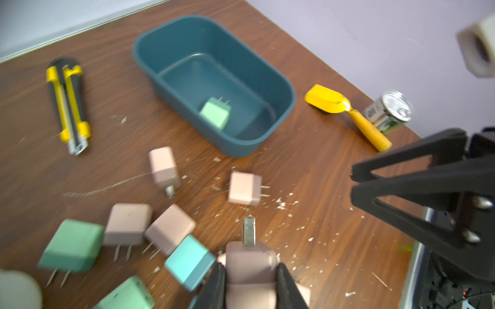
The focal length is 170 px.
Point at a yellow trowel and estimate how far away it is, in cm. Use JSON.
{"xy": [320, 97], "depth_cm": 37.4}
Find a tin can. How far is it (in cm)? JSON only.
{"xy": [389, 113], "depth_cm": 34.3}
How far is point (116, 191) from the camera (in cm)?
23.9
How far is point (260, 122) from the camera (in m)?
0.332
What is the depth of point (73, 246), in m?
0.187
